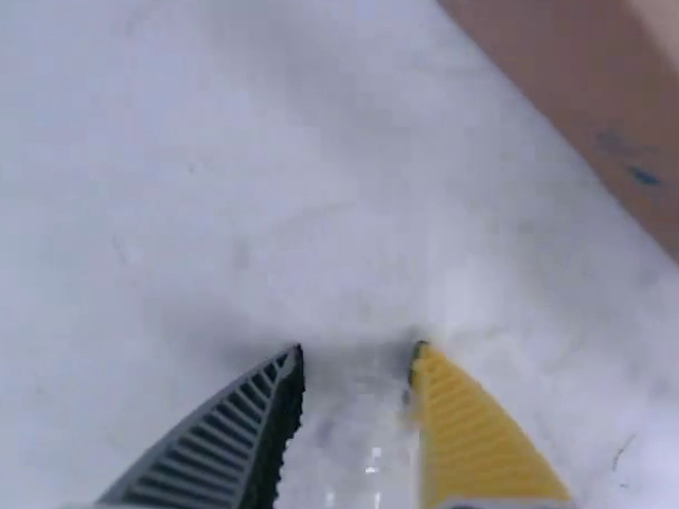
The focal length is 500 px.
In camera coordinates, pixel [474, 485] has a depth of 8.4cm.
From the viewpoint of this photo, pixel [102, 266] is 13.9cm away.
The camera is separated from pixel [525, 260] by 14.1cm.
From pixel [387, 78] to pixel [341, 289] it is 5.7cm.
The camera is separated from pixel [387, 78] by 12.9cm.
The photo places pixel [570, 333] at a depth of 14.6cm.
